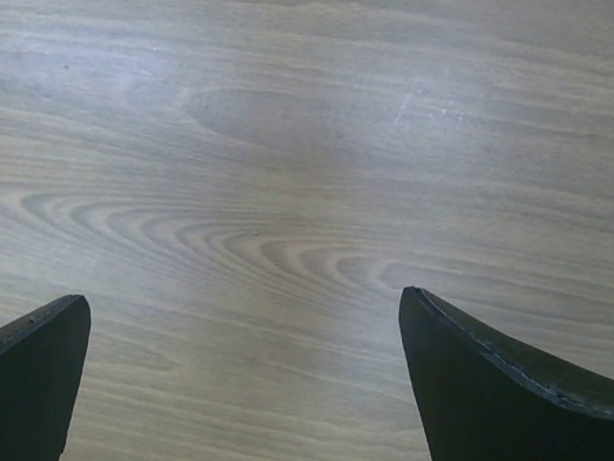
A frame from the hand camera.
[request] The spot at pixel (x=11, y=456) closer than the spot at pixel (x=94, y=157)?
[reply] Yes
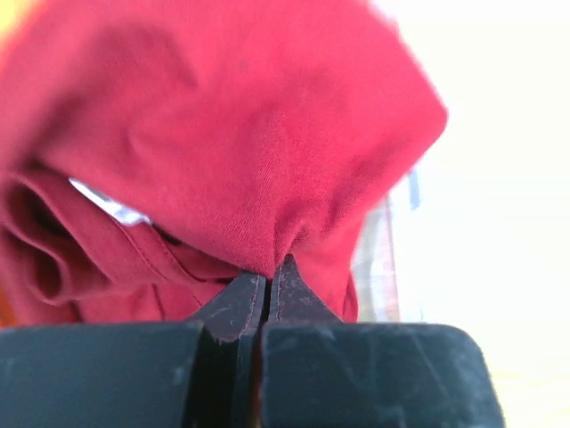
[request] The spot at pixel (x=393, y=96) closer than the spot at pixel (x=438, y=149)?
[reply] Yes
